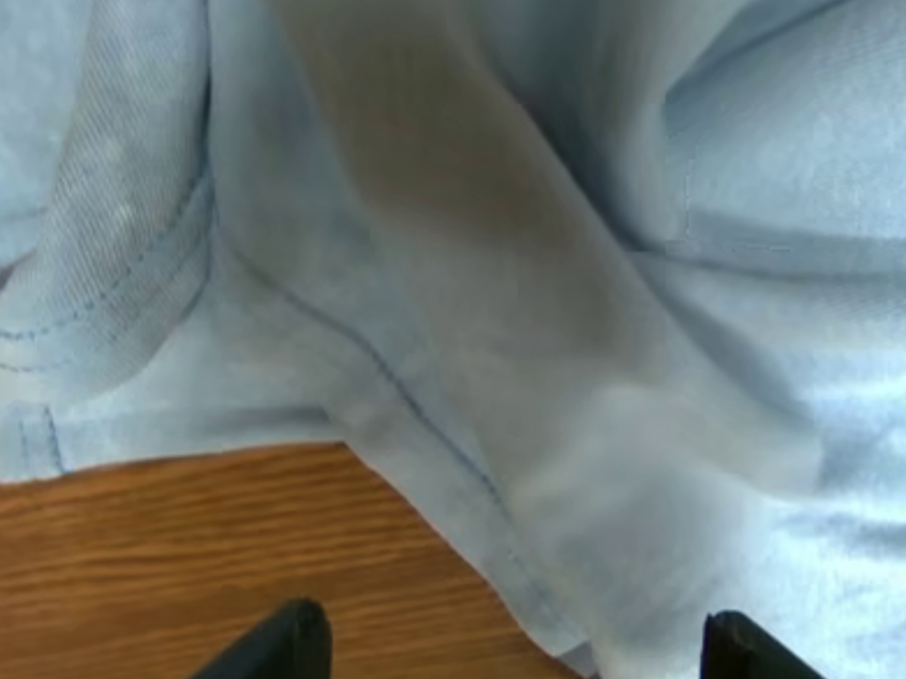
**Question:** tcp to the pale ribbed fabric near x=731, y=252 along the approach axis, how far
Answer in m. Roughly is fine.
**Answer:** 0.07 m

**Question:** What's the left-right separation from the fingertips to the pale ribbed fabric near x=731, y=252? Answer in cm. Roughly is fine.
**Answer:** 4 cm to the right

